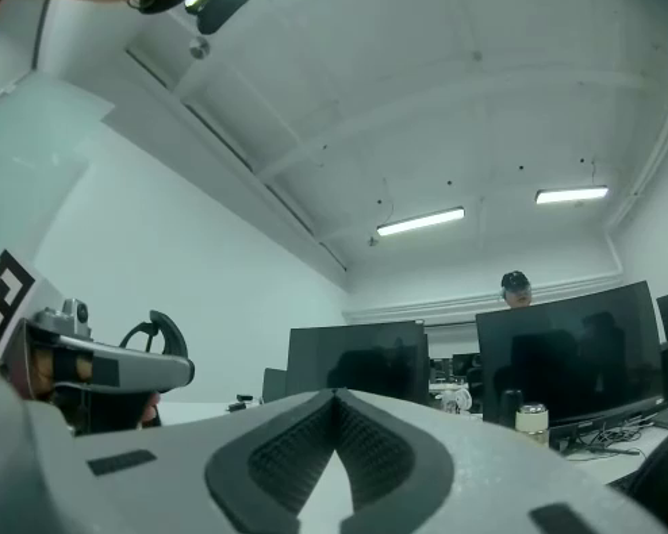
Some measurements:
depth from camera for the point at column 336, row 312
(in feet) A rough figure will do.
13 ft.
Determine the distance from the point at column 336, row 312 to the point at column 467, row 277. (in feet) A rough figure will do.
8 ft.
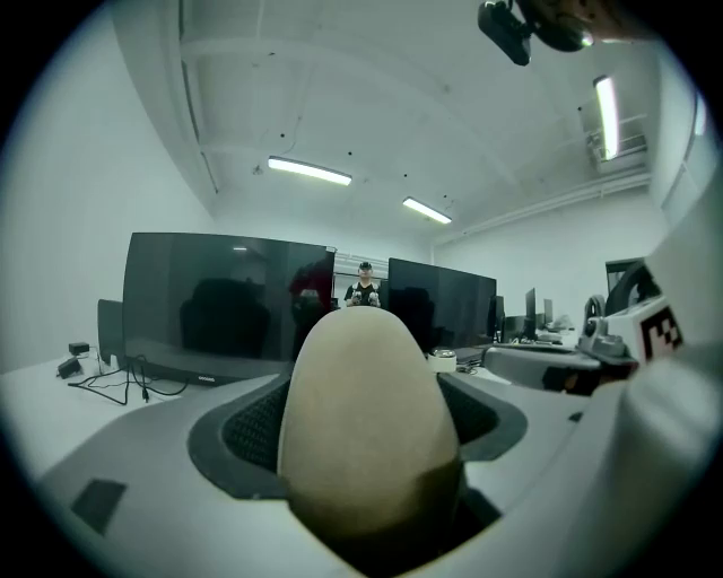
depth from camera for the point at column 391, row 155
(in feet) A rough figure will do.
7 ft.
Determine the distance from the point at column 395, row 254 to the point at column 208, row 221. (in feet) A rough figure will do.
13 ft.
